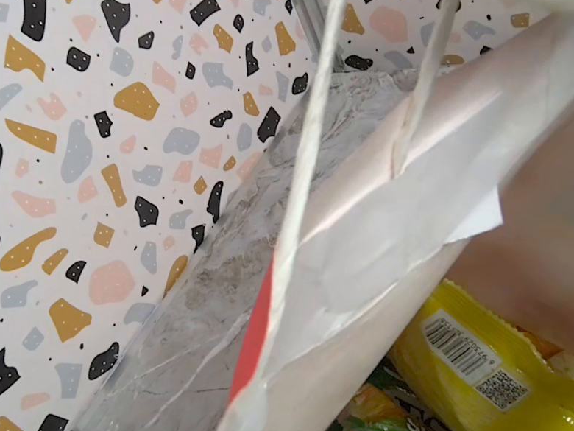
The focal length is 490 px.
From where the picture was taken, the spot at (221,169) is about six hundred eighty-eight millimetres away.
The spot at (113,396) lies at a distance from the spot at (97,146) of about two hundred sixty-one millimetres.
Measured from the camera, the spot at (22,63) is four hundred fifty-four millimetres away.
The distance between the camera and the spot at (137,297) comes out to six hundred four millimetres.
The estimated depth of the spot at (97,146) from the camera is five hundred thirty-two millimetres.
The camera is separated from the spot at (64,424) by five hundred forty-four millimetres.
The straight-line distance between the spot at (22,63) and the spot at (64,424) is three hundred seventy-five millimetres.
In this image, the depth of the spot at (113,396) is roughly five hundred thirty-two millimetres.
